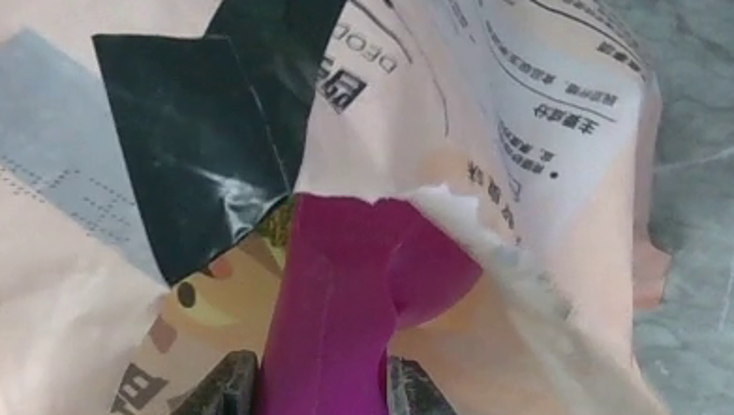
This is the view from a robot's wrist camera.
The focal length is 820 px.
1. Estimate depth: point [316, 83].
about 0.122m
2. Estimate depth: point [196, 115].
about 0.112m
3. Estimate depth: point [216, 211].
about 0.107m
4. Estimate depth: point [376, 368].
about 0.129m
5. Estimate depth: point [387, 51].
about 0.134m
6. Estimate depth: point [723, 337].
about 0.303m
